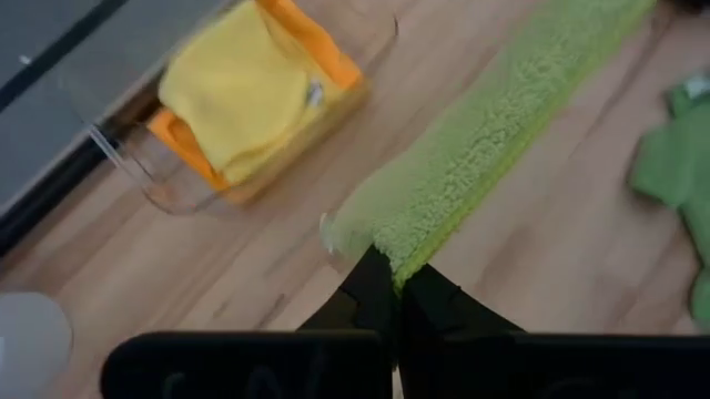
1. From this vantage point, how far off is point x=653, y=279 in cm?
About 37.1 centimeters.
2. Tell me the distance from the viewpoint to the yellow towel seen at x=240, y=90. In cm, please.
About 34.0 centimeters.
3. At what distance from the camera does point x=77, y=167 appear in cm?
About 37.4 centimeters.
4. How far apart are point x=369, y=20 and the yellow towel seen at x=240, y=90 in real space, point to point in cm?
About 17.7 centimeters.
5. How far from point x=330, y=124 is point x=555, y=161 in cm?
About 24.7 centimeters.
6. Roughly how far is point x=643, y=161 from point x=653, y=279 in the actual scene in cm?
About 12.8 centimeters.
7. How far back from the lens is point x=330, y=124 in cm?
About 37.3 centimeters.
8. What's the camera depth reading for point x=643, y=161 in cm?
About 38.9 centimeters.
